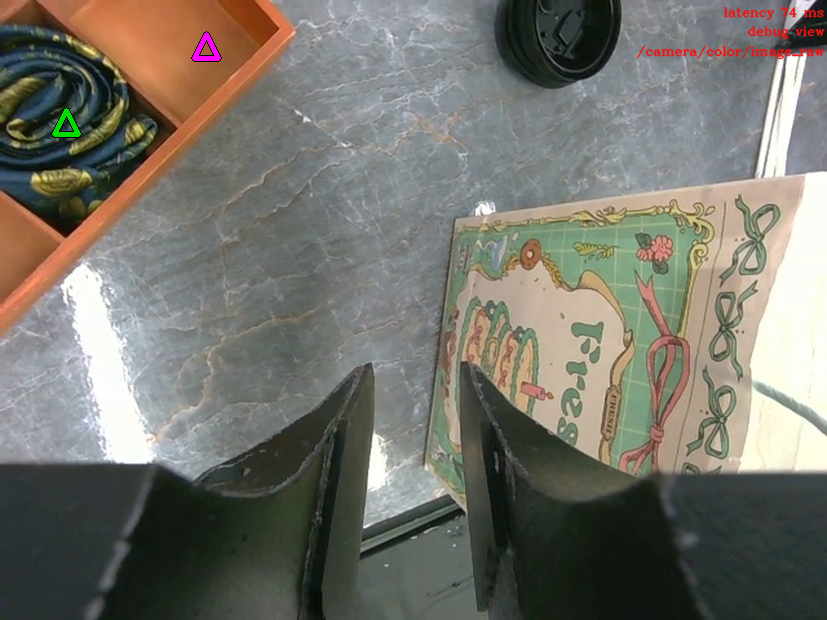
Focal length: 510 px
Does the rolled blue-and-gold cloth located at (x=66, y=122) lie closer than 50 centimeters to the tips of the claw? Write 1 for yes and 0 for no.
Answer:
1
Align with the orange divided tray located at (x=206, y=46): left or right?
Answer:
The answer is left.
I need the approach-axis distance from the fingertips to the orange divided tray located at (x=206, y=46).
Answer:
Estimated 24.8 centimeters.
